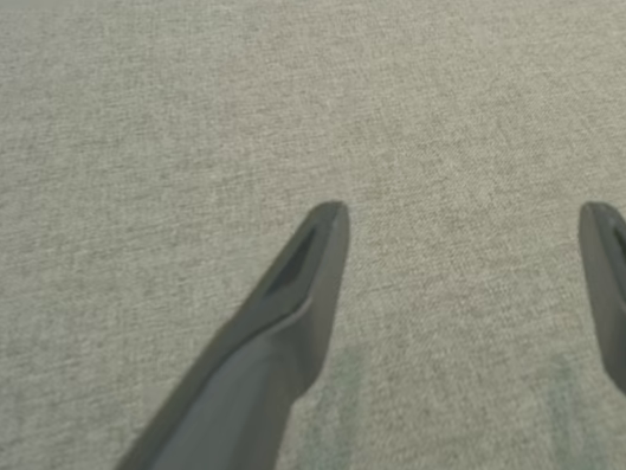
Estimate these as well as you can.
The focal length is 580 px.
In this photo, of the point at <0, 445> and the point at <602, 56>, the one closer to the camera is the point at <0, 445>.
In this photo, of the point at <365, 467> and the point at <170, 141>, the one closer to the camera is the point at <365, 467>.
In this photo, of the point at <499, 345> and the point at <128, 32>, the one closer to the camera is the point at <499, 345>.
The point at <239, 225> is at a depth of 6 in.
As the crow flies, the point at <128, 32> to the point at <499, 345> is 7 in.
